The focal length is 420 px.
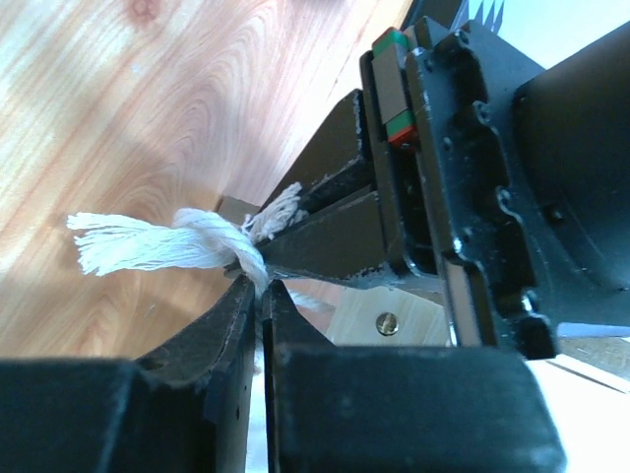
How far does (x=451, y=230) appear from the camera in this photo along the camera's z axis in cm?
8.1

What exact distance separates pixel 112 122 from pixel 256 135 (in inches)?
3.50

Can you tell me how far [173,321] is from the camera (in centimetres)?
21.1

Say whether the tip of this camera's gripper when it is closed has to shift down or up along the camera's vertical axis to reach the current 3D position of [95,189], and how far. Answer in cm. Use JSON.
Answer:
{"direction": "up", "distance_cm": 3.4}

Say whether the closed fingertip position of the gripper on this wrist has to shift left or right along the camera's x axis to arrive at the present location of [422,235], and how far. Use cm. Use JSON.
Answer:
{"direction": "right", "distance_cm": 4.3}

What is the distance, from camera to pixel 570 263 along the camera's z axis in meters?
0.094

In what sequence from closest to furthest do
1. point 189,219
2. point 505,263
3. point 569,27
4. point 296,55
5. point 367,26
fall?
point 505,263 < point 189,219 < point 296,55 < point 367,26 < point 569,27

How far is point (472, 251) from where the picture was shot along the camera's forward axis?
0.082 meters

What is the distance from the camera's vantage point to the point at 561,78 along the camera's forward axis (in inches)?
3.74

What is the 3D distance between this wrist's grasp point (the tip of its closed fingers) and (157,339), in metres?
0.087

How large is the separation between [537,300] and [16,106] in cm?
14.0

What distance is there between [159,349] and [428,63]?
0.278 feet

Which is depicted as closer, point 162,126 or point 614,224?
point 614,224

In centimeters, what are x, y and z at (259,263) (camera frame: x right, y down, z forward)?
(-1.8, 0.9, 13.3)

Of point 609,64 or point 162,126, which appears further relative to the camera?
point 162,126

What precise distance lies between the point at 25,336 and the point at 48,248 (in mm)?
33

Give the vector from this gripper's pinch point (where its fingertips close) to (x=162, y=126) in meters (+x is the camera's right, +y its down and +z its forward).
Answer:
(-0.042, -0.061, 0.017)

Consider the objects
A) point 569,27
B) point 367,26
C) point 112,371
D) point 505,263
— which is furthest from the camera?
point 569,27

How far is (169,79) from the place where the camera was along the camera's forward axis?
16.0 cm

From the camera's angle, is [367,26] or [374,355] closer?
[374,355]

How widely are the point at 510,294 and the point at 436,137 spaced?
0.109 feet

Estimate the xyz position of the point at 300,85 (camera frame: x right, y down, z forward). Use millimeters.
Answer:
(-9, -88, 245)

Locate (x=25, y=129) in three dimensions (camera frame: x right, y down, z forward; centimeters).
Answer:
(-8.7, -3.2, 11.8)

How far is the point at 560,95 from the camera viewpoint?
92 mm

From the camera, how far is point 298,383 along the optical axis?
32 millimetres

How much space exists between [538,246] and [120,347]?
0.170 m

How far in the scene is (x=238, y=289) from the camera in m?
0.129
